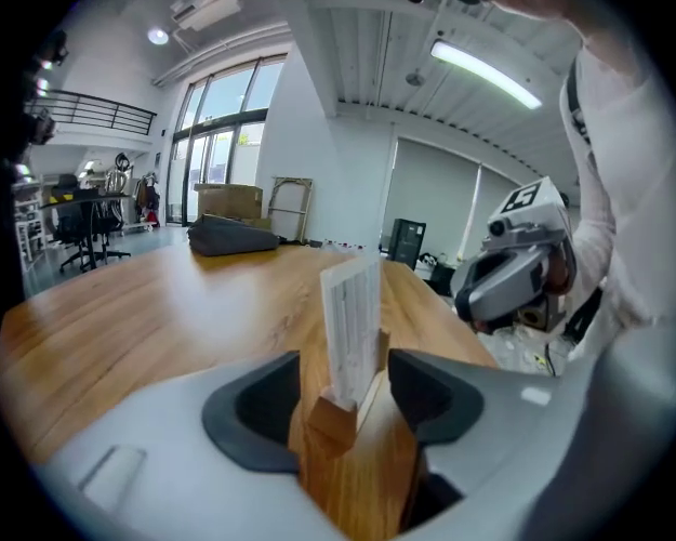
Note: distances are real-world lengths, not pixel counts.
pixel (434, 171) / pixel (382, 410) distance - 3.38 m
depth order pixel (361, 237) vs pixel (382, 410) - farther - Pixel (361, 237)
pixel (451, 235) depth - 2.67 m
